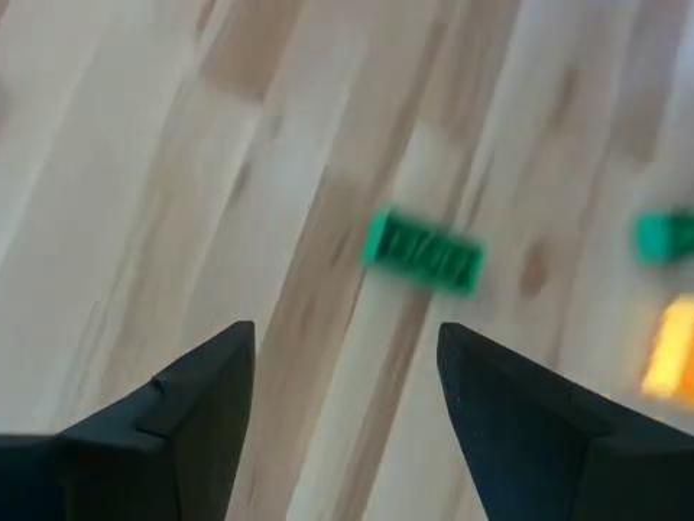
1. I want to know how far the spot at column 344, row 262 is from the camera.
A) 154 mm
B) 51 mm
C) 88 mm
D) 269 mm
D
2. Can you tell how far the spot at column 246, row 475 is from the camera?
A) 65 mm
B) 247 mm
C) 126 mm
B
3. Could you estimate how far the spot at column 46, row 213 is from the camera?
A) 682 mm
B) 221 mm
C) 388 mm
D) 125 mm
B
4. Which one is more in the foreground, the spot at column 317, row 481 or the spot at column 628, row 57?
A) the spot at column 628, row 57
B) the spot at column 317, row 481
B
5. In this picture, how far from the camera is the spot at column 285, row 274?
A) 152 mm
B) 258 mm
B
